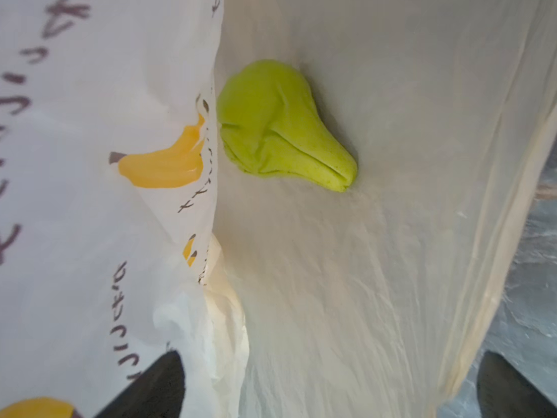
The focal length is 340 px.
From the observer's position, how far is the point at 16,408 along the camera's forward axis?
0.117m

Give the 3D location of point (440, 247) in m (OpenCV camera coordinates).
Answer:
(0.089, 0.019, 0.175)

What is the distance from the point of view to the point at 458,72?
139mm

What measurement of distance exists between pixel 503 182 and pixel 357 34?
0.104m

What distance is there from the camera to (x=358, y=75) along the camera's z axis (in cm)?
18.3

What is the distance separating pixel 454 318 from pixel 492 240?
0.053 meters

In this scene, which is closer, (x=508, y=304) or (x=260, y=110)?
(x=508, y=304)

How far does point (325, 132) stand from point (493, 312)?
0.128m

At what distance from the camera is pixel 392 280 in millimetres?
210

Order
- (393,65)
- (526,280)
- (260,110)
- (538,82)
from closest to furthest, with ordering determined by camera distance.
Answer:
(538,82) → (526,280) → (393,65) → (260,110)

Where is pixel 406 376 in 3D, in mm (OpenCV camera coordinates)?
(88, 105, 227)

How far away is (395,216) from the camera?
0.194 m

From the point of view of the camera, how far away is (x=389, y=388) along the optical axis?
24.5 centimetres

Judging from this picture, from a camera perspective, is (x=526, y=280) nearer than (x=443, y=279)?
Yes

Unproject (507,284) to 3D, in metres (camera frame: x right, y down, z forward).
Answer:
(0.110, 0.034, 0.151)

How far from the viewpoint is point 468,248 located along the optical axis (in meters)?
0.162

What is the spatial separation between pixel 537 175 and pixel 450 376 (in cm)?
12.7

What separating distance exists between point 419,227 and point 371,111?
0.221 feet

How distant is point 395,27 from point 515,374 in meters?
0.145

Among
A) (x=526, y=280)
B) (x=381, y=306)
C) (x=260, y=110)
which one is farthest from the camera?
(x=381, y=306)

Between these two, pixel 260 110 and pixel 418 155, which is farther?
pixel 260 110

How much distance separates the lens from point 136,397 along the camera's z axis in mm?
84

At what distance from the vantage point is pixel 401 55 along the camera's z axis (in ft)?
0.519
